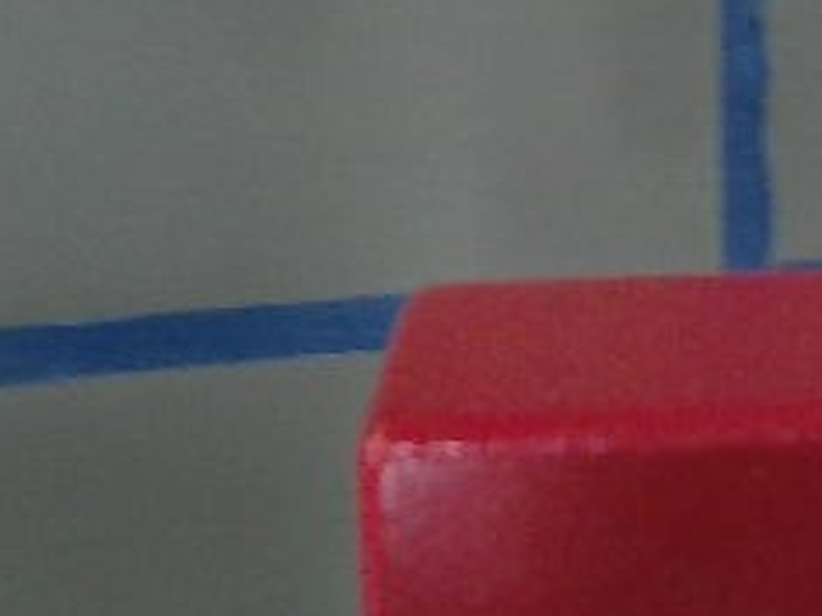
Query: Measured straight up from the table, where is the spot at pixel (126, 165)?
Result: 0 millimetres
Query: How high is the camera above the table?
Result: 280 millimetres
